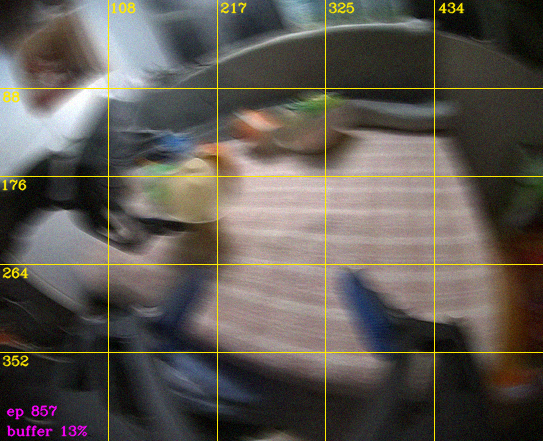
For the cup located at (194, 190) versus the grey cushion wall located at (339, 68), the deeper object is the grey cushion wall.
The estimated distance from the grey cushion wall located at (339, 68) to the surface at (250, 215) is 0.316 metres.
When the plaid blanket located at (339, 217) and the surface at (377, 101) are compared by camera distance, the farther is the surface at (377, 101).
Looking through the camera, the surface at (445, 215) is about 0.175 metres away.
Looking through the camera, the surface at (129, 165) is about 0.198 metres away.
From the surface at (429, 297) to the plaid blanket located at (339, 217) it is 0.130 metres.
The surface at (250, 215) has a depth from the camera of 0.273 metres.
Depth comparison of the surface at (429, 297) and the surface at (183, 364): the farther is the surface at (183, 364).
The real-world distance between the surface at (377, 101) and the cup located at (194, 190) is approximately 0.331 metres.
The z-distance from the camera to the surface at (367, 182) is 0.249 metres.
